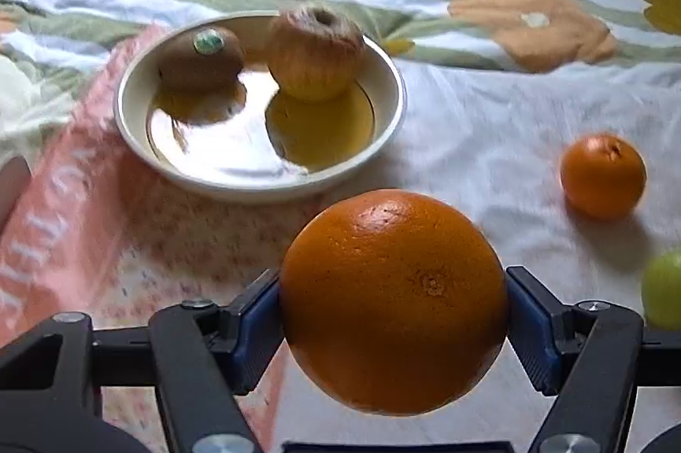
(1) With y measured upward from the image's bottom edge, which of the kiwi or the large orange at (394, 302) comes first when sorting by y ascending?
Solution: The large orange
(2) As a shutter curtain closes across the frame starting from the right, which is hidden last, the large orange at (394, 302) or the kiwi?
Solution: The kiwi
(3) Does moving the kiwi leftward, as the camera sees it, eat into the gap between it and the large orange at (394, 302)?
Solution: No
